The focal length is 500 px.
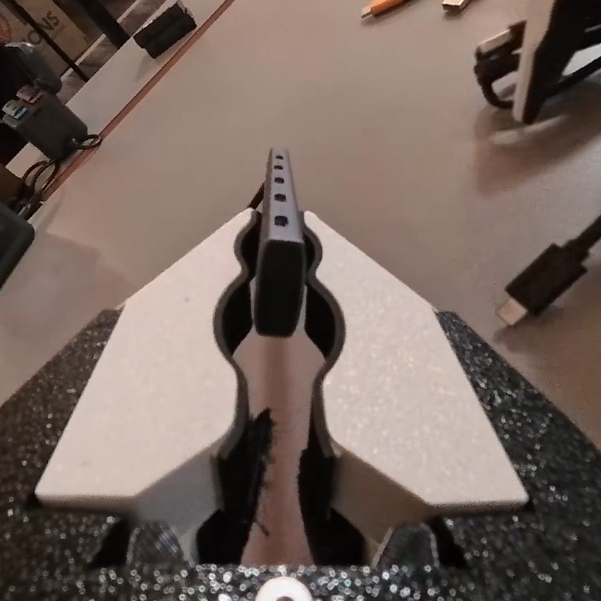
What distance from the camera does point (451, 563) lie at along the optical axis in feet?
0.209

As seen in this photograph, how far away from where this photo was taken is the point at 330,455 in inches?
2.86

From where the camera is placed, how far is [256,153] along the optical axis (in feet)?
0.965

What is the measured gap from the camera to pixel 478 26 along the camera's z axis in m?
0.252

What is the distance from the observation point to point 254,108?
32.5cm

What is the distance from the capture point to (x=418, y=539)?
0.062m

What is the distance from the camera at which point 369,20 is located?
310mm
